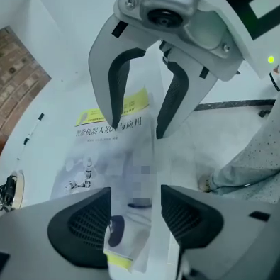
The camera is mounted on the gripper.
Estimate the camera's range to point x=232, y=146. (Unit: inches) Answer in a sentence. Seen from the camera, point x=232, y=146 lies at a depth of 28.9 in.
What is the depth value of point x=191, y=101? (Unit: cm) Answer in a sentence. Measured from the camera, point x=191, y=101 is 10.7 cm away.
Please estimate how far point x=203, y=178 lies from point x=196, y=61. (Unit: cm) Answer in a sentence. The actual distance between point x=203, y=178 and point x=196, y=61 is close to 80.5 cm.
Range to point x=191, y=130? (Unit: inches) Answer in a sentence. In camera coordinates, point x=191, y=130 has a depth of 35.3 in.
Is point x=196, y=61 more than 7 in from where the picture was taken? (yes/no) no
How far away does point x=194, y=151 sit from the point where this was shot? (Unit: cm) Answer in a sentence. From the lens, point x=194, y=151 is about 81.3 cm away.
